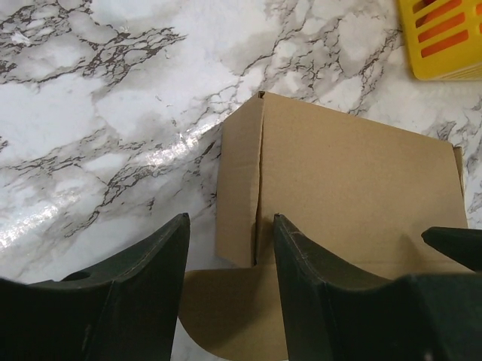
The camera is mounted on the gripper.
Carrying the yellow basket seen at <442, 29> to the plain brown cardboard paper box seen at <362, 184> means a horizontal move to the left in the frame.
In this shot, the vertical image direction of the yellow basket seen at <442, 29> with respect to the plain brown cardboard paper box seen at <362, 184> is up.
